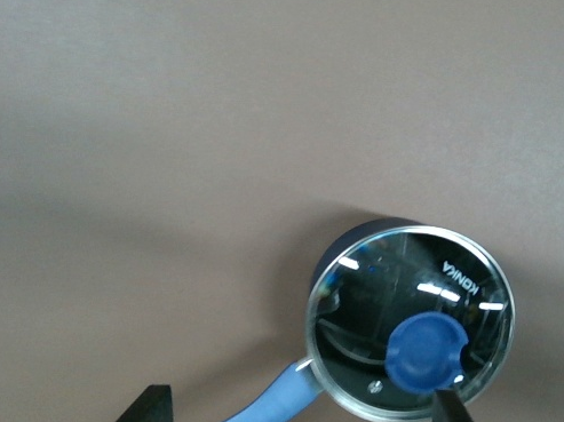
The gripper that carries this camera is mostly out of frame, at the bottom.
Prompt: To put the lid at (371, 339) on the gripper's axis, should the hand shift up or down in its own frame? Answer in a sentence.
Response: Shift down.

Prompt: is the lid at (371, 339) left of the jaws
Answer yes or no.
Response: no

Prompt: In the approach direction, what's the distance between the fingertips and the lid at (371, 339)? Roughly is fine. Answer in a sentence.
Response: The lid at (371, 339) is 7 inches ahead.

